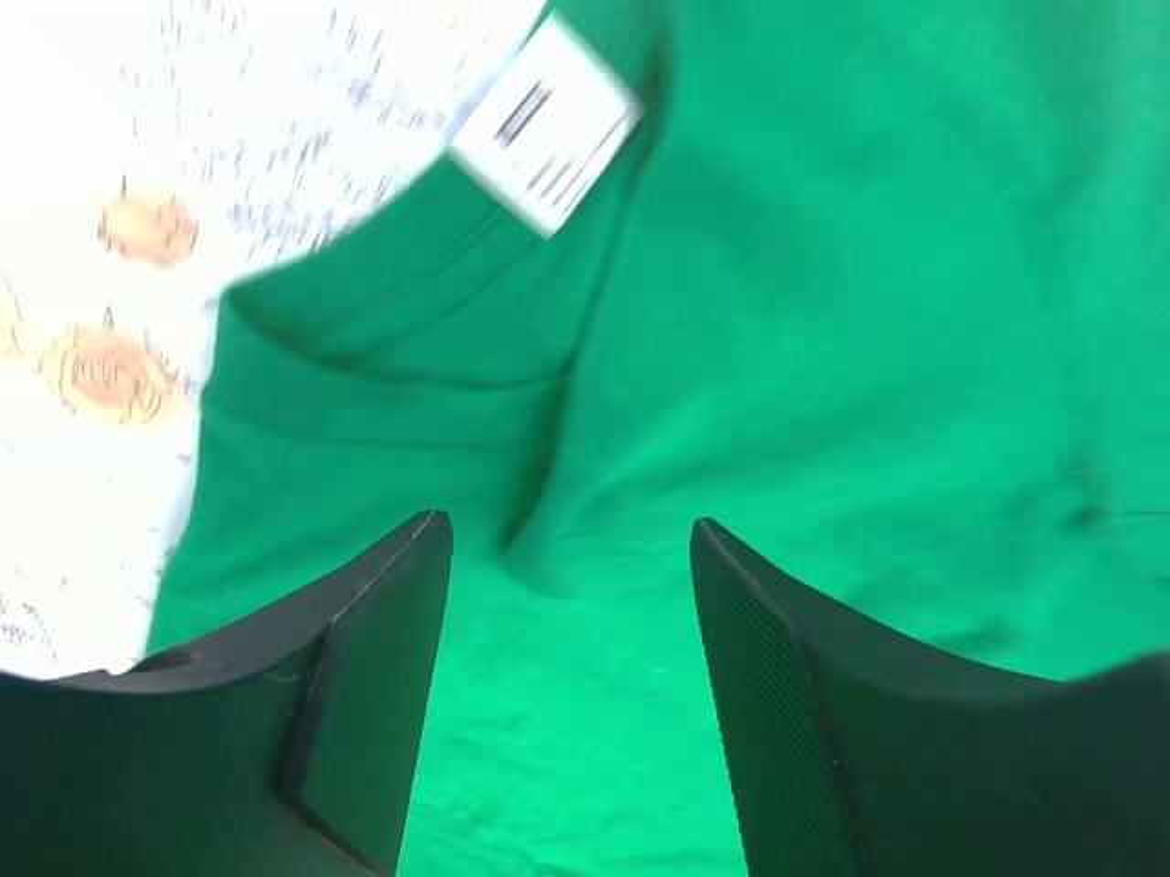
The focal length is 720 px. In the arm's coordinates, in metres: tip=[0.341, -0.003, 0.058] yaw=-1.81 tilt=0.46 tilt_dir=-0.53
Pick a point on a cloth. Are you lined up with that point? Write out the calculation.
Cloth: at (192, 141)
Where the gripper would land: (543, 443)
Gap right in the picture ≈ -0.074 m
Gap up in the picture ≈ 0.074 m
Picture right, in the arm's axes = (cos(yaw), sin(yaw)) = (cos(-1.81), sin(-1.81)) = (-0.237, -0.972)
Picture up, in the arm's axes = (-sin(yaw), cos(yaw)) = (0.972, -0.237)
Move = gap right × picture right + gap up × picture up = -0.074 × (-0.237, -0.972) + 0.074 × (0.972, -0.237) = (0.089, 0.054) m
New position = tip + move = (0.341, -0.003) + (0.089, 0.054) = (0.430, 0.051) m
Length of the move = √(0.089² + 0.054²) = 0.104 m
Lined up (within 0.02 m)? 0.104 ≥ 0.02, so no
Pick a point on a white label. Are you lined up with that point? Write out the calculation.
White label: at (558, 114)
Where the gripper would land: (543, 443)
Gap right in the picture ≈ 0.002 m
Gap up in the picture ≈ 0.079 m
Picture right, in the arm's axes = (cos(yaw), sin(yaw)) = (cos(-1.81), sin(-1.81)) = (-0.237, -0.972)
Picture up, in the arm's axes = (-sin(yaw), cos(yaw)) = (0.972, -0.237)
Move = gap right × picture right + gap up × picture up = 0.002 × (-0.237, -0.972) + 0.079 × (0.972, -0.237) = (0.076, -0.021) m
New position = tip + move = (0.341, -0.003) + (0.076, -0.021) = (0.417, -0.024) m
Length of the move = √(0.076² + (-0.021)²) = 0.079 m
Lined up (within 0.02 m)? 0.079 ≥ 0.02, so no
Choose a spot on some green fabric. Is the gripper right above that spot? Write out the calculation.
Green fabric: at (850, 318)
Where the gripper would land: (543, 443)
Gap right in the picture ≈ 0.077 m
Gap up in the picture ≈ 0.032 m
Picture right, in the arm's axes = (cos(yaw), sin(yaw)) = (cos(-1.81), sin(-1.81)) = (-0.237, -0.972)
Picture up, in the arm's axes = (-sin(yaw), cos(yaw)) = (0.972, -0.237)
Move = gap right × picture right + gap up × picture up = 0.077 × (-0.237, -0.972) + 0.032 × (0.972, -0.237) = (0.013, -0.082) m
New position = tip + move = (0.341, -0.003) + (0.013, -0.082) = (0.354, -0.085) m
Length of the move = √(0.013² + (-0.082)²) = 0.083 m
Lined up (within 0.02 m)? 0.083 ≥ 0.02, so no
